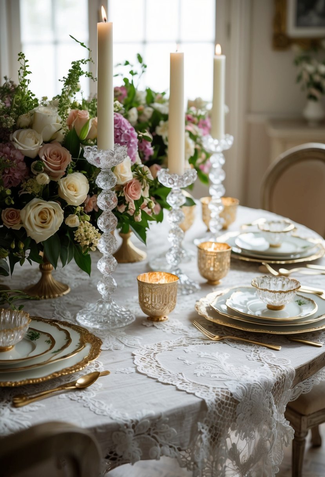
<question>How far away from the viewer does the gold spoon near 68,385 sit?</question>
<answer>About 1.35 metres.</answer>
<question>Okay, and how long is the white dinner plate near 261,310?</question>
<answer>About 0.17 metres.</answer>
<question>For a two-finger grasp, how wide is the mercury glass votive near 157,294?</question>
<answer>About 0.07 metres.</answer>
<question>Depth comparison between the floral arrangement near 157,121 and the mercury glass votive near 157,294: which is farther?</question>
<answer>The floral arrangement.</answer>
